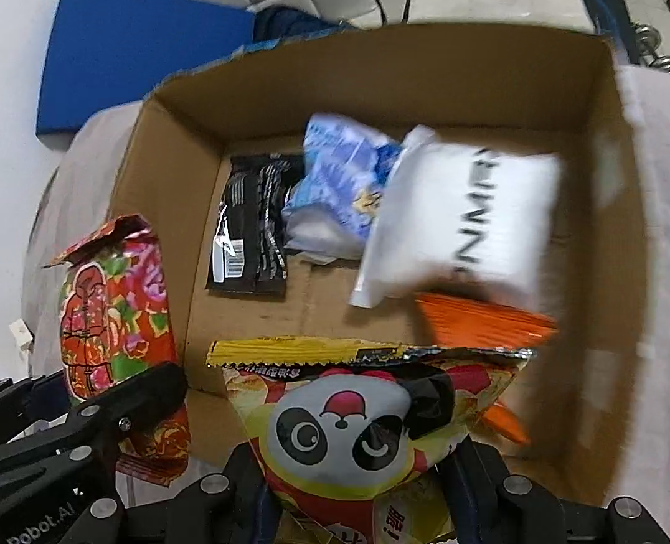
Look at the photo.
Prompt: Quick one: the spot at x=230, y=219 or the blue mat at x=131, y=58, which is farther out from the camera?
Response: blue mat at x=131, y=58

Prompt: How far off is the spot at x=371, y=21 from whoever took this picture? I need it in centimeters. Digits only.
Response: 73.5

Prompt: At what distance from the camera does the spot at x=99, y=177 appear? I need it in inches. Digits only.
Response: 16.9

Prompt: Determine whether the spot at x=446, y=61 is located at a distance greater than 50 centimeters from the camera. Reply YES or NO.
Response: NO

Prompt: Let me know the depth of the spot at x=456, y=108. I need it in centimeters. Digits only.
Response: 25.0

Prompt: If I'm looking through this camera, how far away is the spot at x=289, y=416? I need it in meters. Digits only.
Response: 0.076

